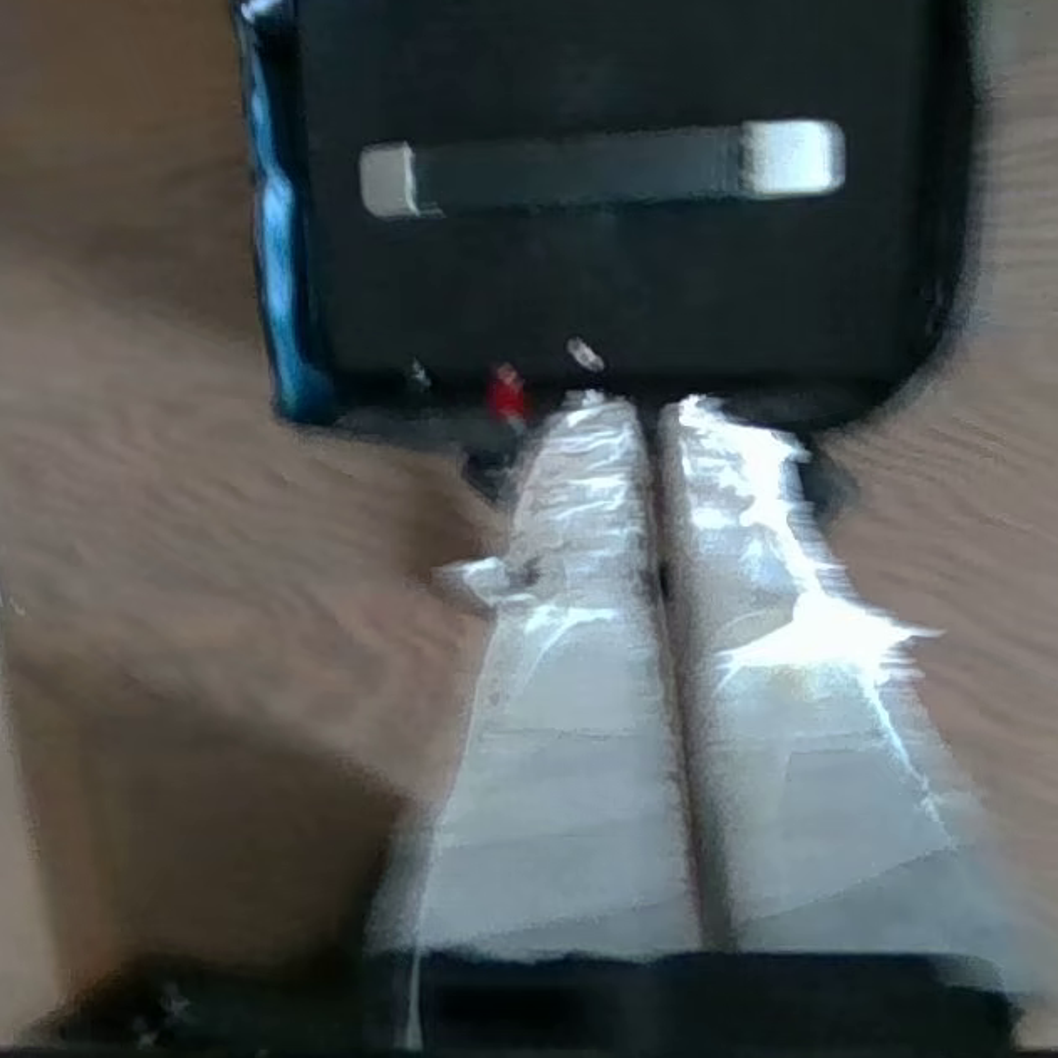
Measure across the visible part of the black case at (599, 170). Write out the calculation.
True span ≈ 30.0 cm
Opposite edges: (255, 187), (972, 153)
Span in the image = sqrt((972 - 255)^2 + (187 - 153)^2) = 718 px
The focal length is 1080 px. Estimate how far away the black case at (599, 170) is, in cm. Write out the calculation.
Depth = focal length * true span / span in the image = 1080 * 30.0 / 718 = 45.1 cm
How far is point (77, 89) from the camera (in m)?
0.695
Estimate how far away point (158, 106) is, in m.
0.676
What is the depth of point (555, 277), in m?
0.454
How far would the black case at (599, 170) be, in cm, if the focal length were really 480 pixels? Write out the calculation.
Depth = focal length * true span / span in the image = 480 * 30.0 / 718 = 20.1 cm
